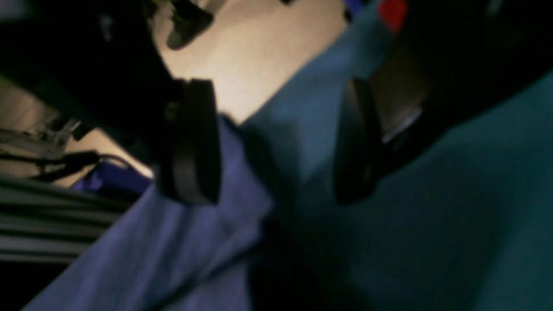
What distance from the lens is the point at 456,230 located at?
113 mm

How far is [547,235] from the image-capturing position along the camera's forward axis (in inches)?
3.96

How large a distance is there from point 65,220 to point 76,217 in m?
0.011

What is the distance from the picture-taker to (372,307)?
0.387ft

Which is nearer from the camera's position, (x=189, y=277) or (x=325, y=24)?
(x=189, y=277)

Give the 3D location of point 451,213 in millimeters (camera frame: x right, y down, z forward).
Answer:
(66, 22, 116)

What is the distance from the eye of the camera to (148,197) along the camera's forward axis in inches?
7.04

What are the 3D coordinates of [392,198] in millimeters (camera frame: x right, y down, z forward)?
(49, 19, 127)

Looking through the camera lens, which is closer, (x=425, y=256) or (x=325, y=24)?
(x=425, y=256)

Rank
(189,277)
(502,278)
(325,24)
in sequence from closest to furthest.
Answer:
(502,278)
(189,277)
(325,24)

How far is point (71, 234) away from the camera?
1.084 feet

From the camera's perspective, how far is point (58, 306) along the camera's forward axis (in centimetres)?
19.4

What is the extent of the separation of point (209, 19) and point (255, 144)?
1.659 meters

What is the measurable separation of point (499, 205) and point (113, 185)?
0.395 metres

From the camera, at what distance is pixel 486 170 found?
0.378 feet

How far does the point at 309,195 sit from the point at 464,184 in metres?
0.063

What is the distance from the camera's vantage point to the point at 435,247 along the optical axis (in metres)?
0.115

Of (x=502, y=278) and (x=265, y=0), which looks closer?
(x=502, y=278)

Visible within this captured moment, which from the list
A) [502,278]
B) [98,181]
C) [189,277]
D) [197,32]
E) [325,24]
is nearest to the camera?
[502,278]

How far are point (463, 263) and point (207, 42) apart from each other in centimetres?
166.6

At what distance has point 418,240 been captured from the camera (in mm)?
118

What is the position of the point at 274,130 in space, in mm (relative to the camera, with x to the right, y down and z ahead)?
(-1, -15, 171)

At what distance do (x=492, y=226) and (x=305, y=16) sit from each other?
1356 millimetres
